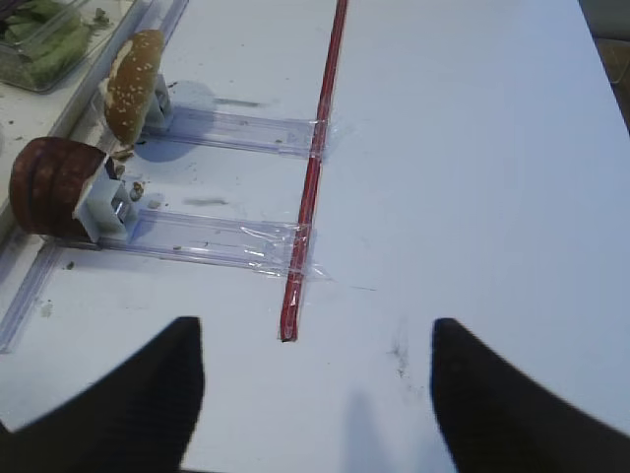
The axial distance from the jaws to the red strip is ten inches.
